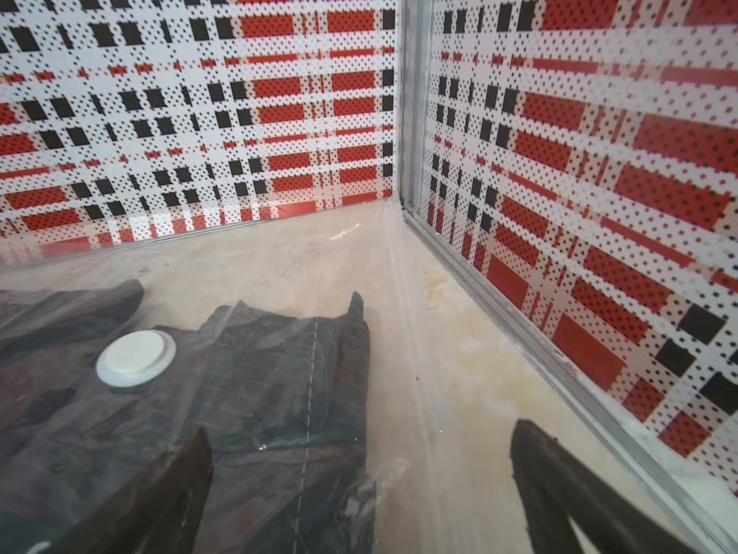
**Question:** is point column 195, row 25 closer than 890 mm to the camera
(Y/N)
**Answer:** Y

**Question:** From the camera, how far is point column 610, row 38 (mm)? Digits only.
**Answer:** 228

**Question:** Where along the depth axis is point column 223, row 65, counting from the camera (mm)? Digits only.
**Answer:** 412

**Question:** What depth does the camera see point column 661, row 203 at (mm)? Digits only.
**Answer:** 220

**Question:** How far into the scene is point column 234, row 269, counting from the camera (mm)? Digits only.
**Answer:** 388

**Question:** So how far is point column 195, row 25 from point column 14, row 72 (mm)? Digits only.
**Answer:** 217

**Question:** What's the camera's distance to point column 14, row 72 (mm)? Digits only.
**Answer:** 350

